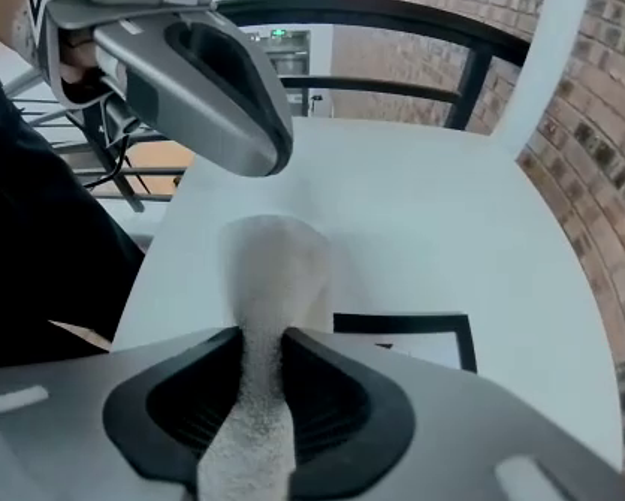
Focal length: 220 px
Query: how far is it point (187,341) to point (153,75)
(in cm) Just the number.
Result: 11.4
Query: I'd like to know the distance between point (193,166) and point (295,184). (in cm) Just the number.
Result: 14.7
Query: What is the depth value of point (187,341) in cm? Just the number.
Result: 8.5
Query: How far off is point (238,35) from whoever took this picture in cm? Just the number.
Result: 9.9
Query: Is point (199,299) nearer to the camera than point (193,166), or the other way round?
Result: point (199,299)
